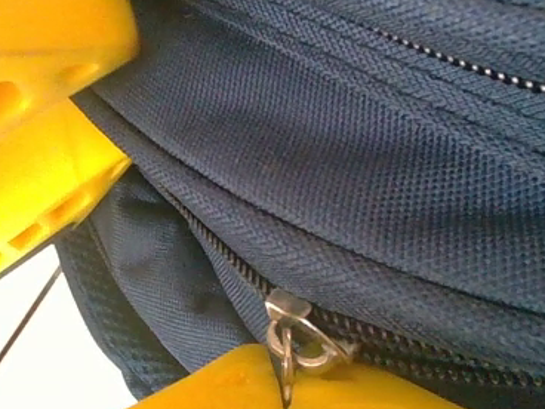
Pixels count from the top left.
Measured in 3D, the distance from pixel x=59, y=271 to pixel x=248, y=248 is 7.5 in.
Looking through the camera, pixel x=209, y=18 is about 4.0 in away.
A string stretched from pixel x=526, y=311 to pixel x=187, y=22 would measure 2.8 in.
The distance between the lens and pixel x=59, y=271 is 10.1 in.
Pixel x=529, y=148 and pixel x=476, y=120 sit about 0.3 in from each other.
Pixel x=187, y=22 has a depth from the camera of 4.1 in.
